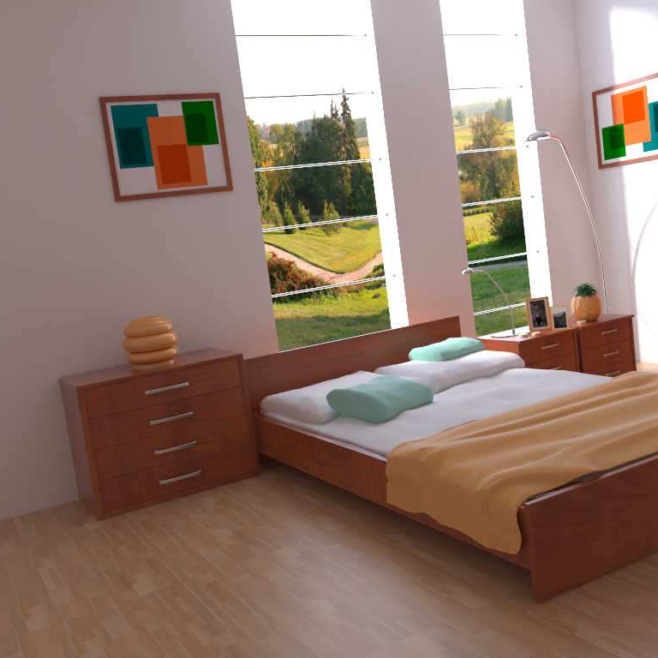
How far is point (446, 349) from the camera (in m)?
4.111
